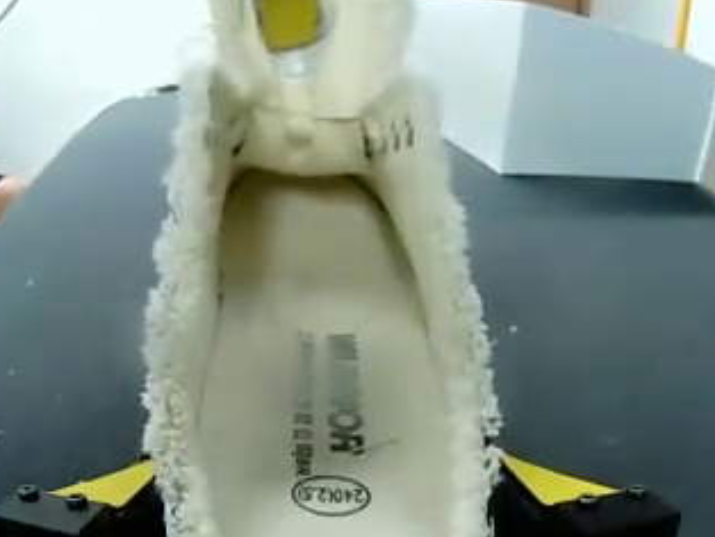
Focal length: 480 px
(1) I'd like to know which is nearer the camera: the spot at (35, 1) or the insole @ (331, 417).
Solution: the insole @ (331, 417)
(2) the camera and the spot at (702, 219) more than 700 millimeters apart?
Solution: no
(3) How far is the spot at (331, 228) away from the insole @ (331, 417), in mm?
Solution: 66 millimeters
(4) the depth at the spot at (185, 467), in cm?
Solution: 8.2 centimeters
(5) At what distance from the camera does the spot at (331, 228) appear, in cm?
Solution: 16.0 centimeters
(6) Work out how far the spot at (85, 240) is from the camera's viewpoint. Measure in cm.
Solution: 24.5 centimeters
